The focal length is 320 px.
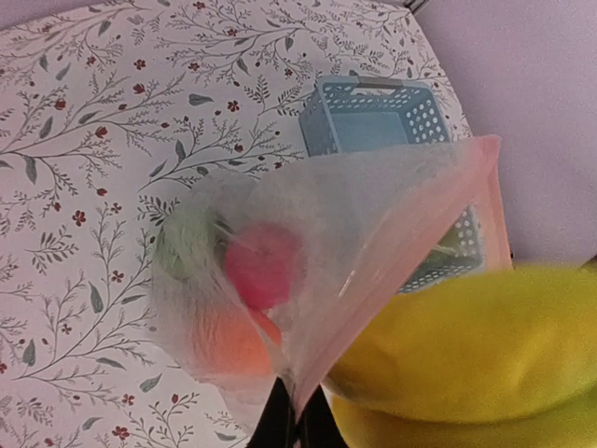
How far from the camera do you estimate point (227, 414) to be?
0.320 metres

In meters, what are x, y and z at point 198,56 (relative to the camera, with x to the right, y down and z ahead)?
(-0.134, -0.225, 0.385)

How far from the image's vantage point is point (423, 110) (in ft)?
1.472

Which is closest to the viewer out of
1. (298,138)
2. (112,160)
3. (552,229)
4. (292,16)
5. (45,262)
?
(45,262)

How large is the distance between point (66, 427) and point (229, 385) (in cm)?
20.7

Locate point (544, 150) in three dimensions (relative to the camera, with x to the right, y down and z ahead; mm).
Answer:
(507, -141, 501)

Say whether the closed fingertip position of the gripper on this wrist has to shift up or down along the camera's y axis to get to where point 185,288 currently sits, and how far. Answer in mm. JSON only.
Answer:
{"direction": "down", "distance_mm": 22}

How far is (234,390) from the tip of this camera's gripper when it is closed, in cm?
28.3

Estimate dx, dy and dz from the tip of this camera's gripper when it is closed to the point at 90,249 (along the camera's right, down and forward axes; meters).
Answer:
(-0.225, -0.019, 0.204)

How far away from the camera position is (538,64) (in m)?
0.448

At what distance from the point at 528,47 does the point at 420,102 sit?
1.038 ft

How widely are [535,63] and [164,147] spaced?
2.222 ft

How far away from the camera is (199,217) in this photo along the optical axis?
1.116 ft

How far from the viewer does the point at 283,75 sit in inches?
16.98

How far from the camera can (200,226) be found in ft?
1.101

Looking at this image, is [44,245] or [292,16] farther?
[292,16]

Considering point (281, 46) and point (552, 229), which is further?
point (552, 229)

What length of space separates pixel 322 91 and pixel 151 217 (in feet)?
0.790

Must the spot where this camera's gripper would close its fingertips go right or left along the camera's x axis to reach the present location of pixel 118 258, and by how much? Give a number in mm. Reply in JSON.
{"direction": "left", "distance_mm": 193}

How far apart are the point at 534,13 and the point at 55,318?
0.901 meters

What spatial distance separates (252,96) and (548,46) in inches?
22.43

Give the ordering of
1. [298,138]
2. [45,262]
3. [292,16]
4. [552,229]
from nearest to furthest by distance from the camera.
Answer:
[45,262]
[298,138]
[292,16]
[552,229]

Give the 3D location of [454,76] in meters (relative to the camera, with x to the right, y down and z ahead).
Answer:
(0.373, -0.337, 0.630)

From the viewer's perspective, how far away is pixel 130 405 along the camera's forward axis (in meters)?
0.280

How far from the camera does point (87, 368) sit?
271 millimetres

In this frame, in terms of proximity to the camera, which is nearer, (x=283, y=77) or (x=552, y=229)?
(x=283, y=77)

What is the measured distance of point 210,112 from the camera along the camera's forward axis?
37.8 cm
